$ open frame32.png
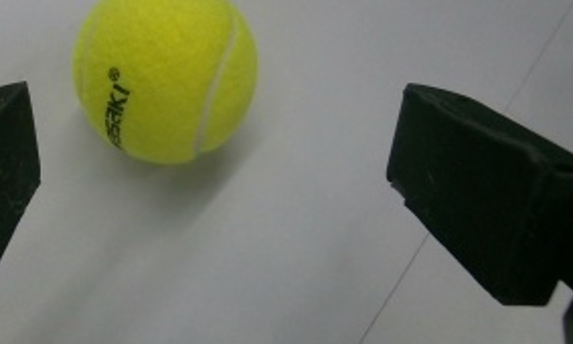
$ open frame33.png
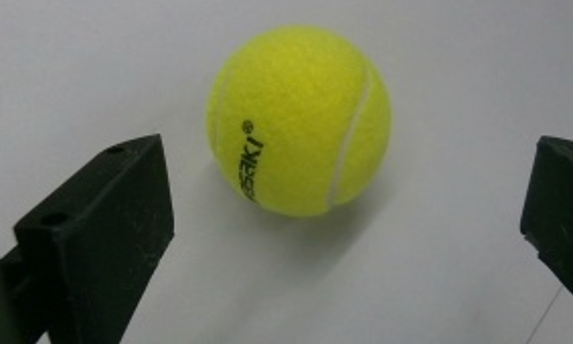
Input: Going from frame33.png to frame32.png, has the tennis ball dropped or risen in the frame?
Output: Risen
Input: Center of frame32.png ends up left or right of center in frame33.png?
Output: Right
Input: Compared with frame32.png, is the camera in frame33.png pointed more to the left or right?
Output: Left
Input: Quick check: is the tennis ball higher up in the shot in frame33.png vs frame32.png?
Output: No
